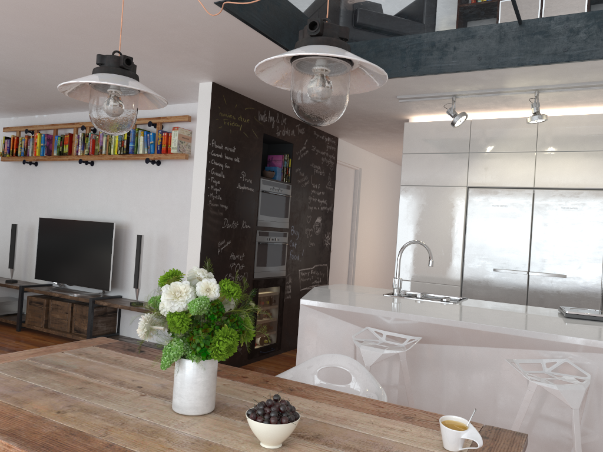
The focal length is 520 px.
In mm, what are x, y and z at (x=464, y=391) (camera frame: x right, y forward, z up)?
(921, 2942, -934)

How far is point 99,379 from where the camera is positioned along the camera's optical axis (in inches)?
73.2

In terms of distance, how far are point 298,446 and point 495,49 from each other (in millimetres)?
3085

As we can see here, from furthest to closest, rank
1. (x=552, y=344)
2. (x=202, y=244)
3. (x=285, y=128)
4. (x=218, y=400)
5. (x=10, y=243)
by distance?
1. (x=10, y=243)
2. (x=285, y=128)
3. (x=202, y=244)
4. (x=552, y=344)
5. (x=218, y=400)

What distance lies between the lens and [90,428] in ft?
4.66

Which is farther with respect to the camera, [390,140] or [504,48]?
[390,140]

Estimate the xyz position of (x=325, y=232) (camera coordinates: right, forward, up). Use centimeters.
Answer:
(30, 633, -8)

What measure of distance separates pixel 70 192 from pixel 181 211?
170 cm

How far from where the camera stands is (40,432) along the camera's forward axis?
1368 millimetres

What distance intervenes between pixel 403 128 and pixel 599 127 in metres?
1.96

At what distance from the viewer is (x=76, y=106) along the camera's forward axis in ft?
18.7

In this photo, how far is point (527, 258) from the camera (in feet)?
14.8

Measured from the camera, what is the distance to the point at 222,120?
448cm

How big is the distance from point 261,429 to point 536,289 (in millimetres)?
3787

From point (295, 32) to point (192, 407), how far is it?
8.85 feet

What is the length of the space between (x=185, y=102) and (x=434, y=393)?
359cm

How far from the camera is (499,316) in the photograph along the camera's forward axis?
10.1 feet

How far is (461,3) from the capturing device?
3277mm

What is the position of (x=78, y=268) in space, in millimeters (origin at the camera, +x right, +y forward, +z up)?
(-2382, 5582, -456)

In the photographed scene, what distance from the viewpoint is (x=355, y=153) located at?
700 centimetres

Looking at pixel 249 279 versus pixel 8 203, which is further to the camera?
pixel 8 203

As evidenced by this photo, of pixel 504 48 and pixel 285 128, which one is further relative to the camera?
pixel 285 128

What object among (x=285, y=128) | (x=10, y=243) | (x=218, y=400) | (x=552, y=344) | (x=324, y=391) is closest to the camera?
(x=218, y=400)
